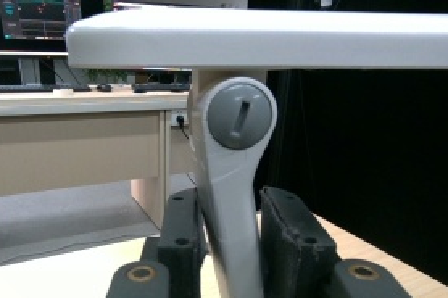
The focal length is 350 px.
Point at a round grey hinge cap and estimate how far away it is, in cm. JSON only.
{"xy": [239, 108], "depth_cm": 7.3}
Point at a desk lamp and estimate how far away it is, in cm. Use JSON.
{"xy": [232, 44], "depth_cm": 6.2}
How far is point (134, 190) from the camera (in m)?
2.341
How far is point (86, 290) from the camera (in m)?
0.466
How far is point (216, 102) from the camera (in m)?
0.072
